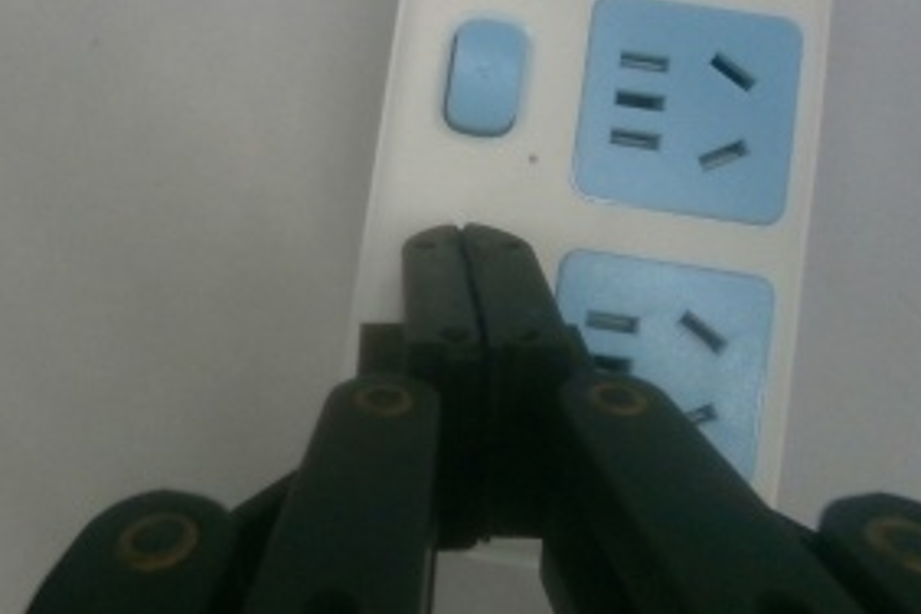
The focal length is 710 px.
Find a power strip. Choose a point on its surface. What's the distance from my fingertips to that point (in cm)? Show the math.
Where the fingertips would meet: at (453, 276), depth ~ 11.2 cm
Power strip: at (609, 63), depth ~ 11.5 cm
Forward = object depth - fingertip depth = 11.5 - 11.2 = 0.3 cm
Right of the fingertips ~ 2.5 cm
Down from the fingertips ~ -3.4 cm
Straight-line distance = sqrt(forward**2 + right**2 + down**2) = sqrt(0.3**2 + 2.5**2 + (-3.4)**2) = 4.2 cm
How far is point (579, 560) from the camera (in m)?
0.069
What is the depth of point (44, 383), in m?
0.141
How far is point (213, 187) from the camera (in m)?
0.143
